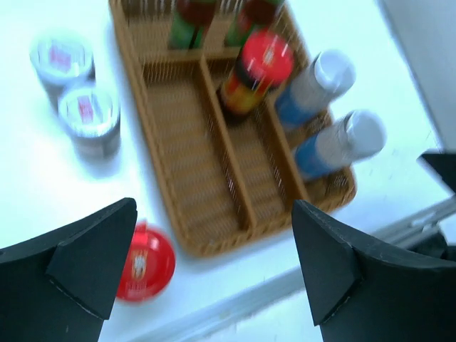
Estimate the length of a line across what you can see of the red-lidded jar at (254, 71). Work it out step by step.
Actual size ≈ 12.1 cm
Edge pixels: (221, 105), (284, 41)
Apparent size = √((284 − 221)² + (105 − 41)²) = 90 px
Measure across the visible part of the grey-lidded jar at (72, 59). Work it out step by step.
Actual size ≈ 6.2 cm
Edge pixels: (38, 78), (91, 50)
Apparent size = √((91 − 38)² + (78 − 50)²) = 60 px
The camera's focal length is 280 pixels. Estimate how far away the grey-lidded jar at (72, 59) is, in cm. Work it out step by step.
Depth = focal length × actual size ÷ apparent size = 280 × 6.2 ÷ 60 = 28.9 cm
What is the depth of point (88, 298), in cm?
9.9
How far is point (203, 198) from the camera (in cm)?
39.9
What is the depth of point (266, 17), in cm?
39.8
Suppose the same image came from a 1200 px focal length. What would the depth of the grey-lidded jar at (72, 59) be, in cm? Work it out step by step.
Depth = focal length × actual size ÷ apparent size = 1200 × 6.2 ÷ 60 = 124.0 cm
